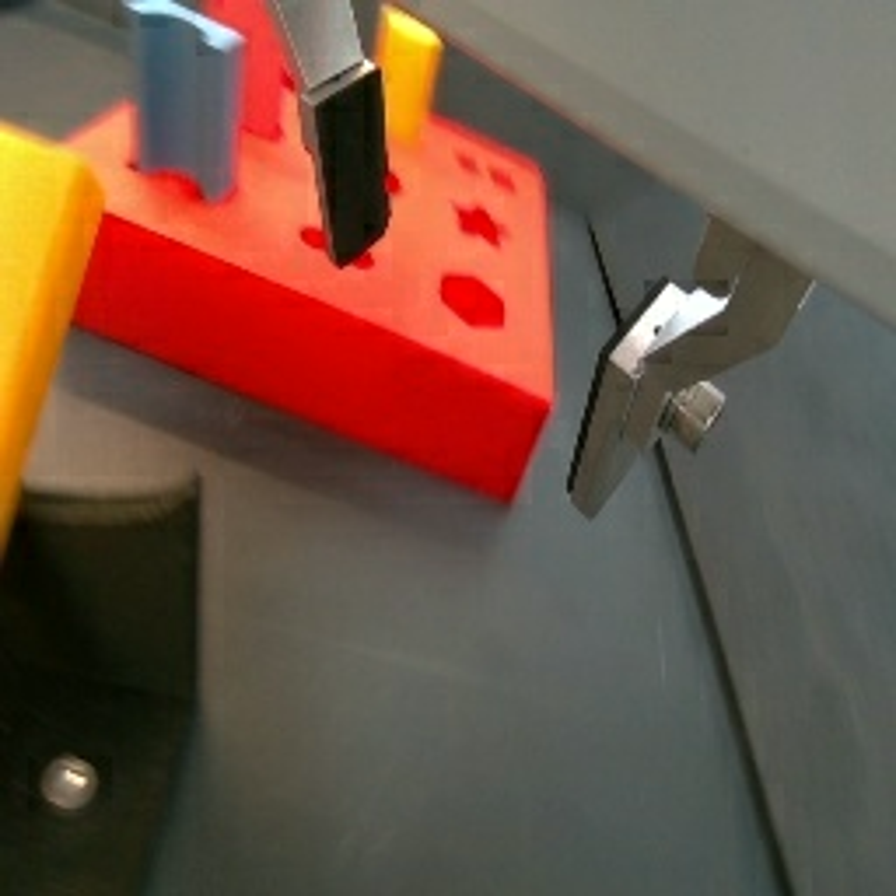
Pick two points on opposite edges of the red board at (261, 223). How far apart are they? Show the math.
Physical size ≈ 22.1 cm
Opposite edges: (79, 149), (552, 343)
Apparent size = sqrt((552 - 79)^2 + (343 - 149)^2) = 511 px
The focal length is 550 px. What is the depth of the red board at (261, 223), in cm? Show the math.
Distance = focal length * physical size / apparent size = 550 * 22.1 / 511 = 23.8 cm
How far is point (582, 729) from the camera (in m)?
0.208
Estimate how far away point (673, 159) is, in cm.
7.1
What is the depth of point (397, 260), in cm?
26.4
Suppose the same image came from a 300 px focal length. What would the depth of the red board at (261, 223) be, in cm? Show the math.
Distance = focal length * physical size / apparent size = 300 * 22.1 / 511 = 13.0 cm
